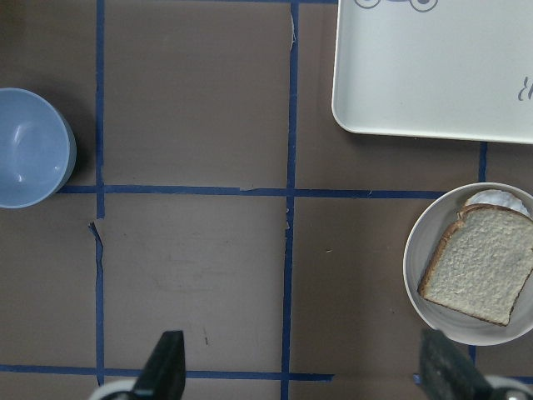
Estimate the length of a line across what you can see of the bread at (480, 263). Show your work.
Physical span ≈ 13.3 cm
Edges: (460, 311), (506, 207)
Span in the image = sqrt((506 - 460)^2 + (311 - 207)^2) = 114 px
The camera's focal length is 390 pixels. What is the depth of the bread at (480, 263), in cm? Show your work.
Distance from the camera = focal length * physical span / span in the image = 390 * 13.3 / 114 = 45.5 cm
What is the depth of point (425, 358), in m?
0.142
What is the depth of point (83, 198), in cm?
49.1
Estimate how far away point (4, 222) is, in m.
0.493
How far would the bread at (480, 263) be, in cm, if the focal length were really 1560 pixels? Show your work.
Distance from the camera = focal length * physical span / span in the image = 1560 * 13.3 / 114 = 182.0 cm
